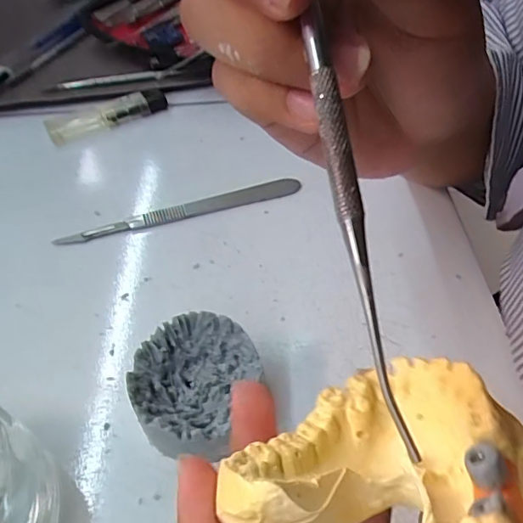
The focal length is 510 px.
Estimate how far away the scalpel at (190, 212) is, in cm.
28.8
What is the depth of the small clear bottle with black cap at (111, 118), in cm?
35.1
